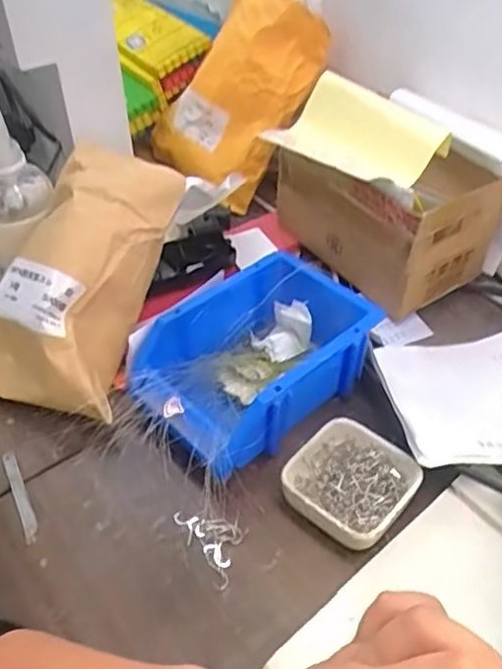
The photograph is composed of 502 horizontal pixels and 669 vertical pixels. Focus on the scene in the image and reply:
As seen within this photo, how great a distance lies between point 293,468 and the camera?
459 mm

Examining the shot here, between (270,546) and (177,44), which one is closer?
(270,546)

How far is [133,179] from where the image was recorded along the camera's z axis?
1.725 ft

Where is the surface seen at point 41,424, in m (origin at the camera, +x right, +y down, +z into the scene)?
(-0.172, 0.074, 0.516)

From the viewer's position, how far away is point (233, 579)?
16.65 inches

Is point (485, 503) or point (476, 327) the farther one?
point (476, 327)

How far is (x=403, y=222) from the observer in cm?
52.8

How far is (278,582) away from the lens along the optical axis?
1.380ft

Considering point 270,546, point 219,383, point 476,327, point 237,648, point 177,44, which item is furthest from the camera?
point 177,44

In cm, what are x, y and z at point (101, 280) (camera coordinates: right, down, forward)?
(-12.2, -4.4, 51.2)

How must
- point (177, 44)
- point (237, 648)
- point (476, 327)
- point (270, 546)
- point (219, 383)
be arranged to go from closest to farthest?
point (237, 648) < point (270, 546) < point (219, 383) < point (476, 327) < point (177, 44)

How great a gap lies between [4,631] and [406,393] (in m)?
0.34

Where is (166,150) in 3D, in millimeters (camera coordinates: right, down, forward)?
(-102, -223, 762)

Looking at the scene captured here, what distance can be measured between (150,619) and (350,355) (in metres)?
0.24

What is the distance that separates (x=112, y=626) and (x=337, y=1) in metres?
0.61

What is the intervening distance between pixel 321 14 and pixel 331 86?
12.7 centimetres

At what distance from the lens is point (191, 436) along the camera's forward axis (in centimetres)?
45.9

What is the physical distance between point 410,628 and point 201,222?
1.720ft

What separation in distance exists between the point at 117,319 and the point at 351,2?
409 mm

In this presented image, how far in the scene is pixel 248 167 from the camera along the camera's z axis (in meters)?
0.72

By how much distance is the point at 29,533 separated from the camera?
0.44 meters

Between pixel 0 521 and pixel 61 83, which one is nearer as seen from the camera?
pixel 0 521

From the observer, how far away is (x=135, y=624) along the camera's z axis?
406 mm
